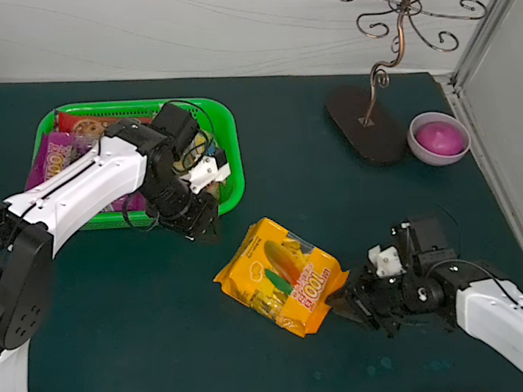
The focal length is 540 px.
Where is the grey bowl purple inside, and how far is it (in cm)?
(435, 138), 104.9 cm
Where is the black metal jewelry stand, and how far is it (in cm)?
(379, 23), 86.1 cm
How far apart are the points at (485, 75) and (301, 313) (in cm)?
74.0
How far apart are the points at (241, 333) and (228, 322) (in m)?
0.031
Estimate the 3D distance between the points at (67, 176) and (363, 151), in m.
0.717
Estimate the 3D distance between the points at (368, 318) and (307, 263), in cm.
13.6
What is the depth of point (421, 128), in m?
1.089
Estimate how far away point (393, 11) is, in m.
0.910
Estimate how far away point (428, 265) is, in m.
0.699
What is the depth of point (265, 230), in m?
0.926
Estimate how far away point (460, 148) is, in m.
1.046
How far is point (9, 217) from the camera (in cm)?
52.6
